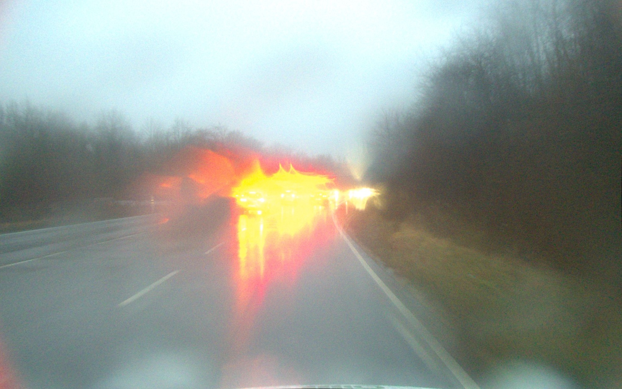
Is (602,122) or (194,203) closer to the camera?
(602,122)

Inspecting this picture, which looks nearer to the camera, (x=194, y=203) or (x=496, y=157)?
(x=496, y=157)

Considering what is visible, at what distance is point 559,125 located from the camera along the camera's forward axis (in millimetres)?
14292

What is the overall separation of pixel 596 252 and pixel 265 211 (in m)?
26.1

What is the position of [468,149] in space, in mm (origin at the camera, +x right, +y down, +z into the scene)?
(6486, -1703, 22229)

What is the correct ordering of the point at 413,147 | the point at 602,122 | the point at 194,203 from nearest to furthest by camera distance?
the point at 602,122 → the point at 413,147 → the point at 194,203

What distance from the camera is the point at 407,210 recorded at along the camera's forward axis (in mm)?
35069

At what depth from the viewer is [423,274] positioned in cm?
1057

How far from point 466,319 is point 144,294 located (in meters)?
4.74

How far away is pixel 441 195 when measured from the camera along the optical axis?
27721 millimetres

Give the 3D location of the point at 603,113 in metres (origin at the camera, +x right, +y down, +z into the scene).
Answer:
(6.19, -1.59, 11.27)

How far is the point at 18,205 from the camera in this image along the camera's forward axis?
30376 millimetres

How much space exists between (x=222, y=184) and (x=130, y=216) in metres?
42.9

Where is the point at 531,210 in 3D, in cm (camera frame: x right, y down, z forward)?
(636, 54, 1547)

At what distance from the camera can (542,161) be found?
51.6ft

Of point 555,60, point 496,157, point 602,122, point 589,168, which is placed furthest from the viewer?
point 496,157

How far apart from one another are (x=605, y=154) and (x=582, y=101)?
4.20ft

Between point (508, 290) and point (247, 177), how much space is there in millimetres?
66101

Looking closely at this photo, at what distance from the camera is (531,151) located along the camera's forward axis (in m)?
16.7

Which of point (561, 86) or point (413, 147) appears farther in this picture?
point (413, 147)

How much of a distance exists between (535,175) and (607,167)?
5379 millimetres

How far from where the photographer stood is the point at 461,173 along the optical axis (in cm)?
2149

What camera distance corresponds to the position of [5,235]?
1899 cm
